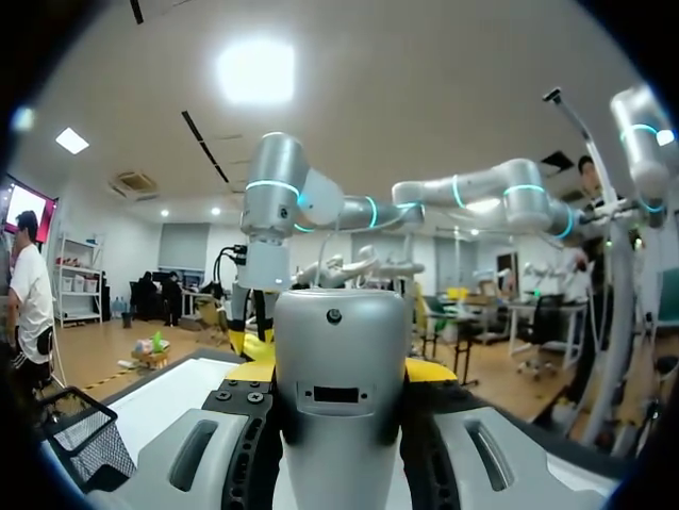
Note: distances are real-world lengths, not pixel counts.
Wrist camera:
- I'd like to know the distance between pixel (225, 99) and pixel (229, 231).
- 3.58 m
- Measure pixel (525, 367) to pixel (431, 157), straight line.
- 2.83 m
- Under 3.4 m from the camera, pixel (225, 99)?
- yes
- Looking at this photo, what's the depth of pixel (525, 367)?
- 1.65 m
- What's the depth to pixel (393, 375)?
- 0.07 m
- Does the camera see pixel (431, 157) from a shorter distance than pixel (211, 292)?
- yes
